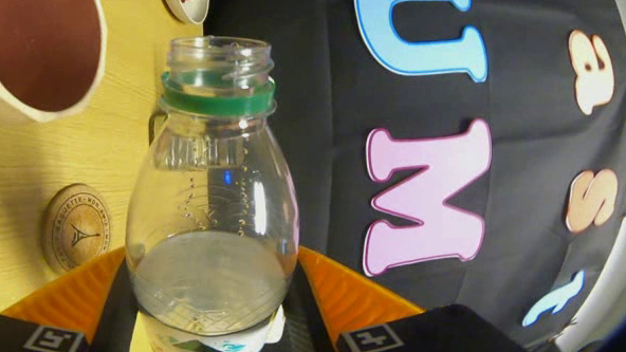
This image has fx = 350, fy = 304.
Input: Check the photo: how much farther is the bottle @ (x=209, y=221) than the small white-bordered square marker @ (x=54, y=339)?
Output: The bottle @ (x=209, y=221) is 37 mm farther back.
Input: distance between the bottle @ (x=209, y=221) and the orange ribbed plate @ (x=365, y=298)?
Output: Straight line: 60 mm.
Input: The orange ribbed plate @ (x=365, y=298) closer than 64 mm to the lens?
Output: No
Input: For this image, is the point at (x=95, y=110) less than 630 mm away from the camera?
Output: Yes
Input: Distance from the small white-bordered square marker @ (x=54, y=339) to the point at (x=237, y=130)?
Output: It comes to 84 mm.
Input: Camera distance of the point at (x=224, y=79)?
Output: I'd estimate 84 mm.
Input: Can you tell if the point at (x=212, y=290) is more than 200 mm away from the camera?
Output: No
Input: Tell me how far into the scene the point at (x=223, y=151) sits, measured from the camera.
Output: It's 94 mm away.
